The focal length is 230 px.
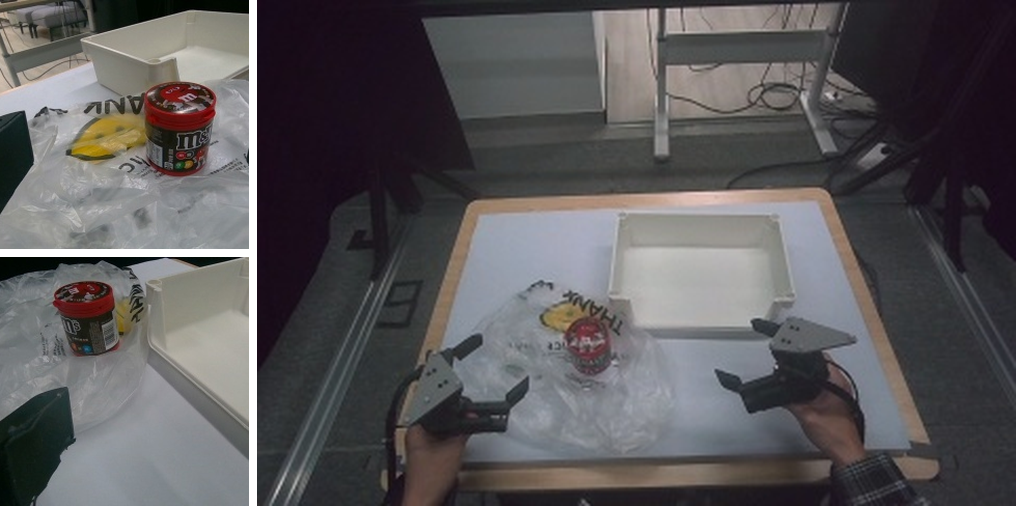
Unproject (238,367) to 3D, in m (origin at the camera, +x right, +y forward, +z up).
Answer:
(0.139, 0.255, 0.017)

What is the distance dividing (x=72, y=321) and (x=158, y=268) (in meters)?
0.35

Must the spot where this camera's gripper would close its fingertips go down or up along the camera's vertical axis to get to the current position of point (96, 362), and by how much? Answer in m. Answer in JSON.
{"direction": "up", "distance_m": 0.025}

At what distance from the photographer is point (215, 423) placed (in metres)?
0.20

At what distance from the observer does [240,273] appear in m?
0.31

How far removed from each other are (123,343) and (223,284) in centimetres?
17.3

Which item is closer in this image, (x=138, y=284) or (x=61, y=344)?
(x=61, y=344)

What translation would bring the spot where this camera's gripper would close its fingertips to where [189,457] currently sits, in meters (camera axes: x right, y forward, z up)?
(0.028, 0.077, -0.059)

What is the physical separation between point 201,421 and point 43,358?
0.17m

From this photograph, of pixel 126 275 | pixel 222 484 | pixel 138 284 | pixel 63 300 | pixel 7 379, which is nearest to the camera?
pixel 222 484

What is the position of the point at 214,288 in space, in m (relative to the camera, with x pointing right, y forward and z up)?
(0.129, 0.309, 0.135)

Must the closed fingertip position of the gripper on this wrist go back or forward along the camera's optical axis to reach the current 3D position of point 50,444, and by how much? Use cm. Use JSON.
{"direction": "back", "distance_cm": 3.4}

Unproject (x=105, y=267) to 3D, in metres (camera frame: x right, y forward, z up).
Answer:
(-0.030, 0.382, 0.188)

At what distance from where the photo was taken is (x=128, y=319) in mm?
314

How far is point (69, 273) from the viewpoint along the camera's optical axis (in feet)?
1.25

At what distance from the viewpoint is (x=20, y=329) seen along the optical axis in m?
0.28

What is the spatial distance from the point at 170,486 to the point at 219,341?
0.679 ft

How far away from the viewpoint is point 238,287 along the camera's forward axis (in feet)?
1.07

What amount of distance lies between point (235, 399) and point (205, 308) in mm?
164

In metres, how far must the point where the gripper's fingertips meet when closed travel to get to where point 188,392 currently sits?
0.13

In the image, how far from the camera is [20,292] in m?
0.41

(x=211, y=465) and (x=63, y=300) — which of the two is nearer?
(x=211, y=465)

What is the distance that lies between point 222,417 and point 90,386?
0.13 metres

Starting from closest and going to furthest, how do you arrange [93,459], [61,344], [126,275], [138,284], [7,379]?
[93,459]
[7,379]
[61,344]
[138,284]
[126,275]

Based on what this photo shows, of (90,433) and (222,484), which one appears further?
(90,433)

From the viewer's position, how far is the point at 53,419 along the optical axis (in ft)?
0.25

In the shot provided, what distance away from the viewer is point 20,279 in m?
0.41
